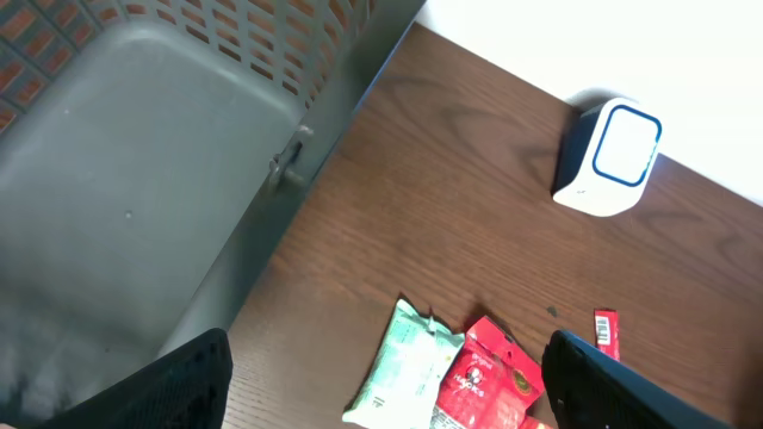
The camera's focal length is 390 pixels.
> If you use the package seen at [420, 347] as a reference, is the white barcode scanner on the left or the right in the photo?
(A) right
(B) left
A
> Against the white barcode scanner, is the package down or up in the picture?
(A) up
(B) down
B
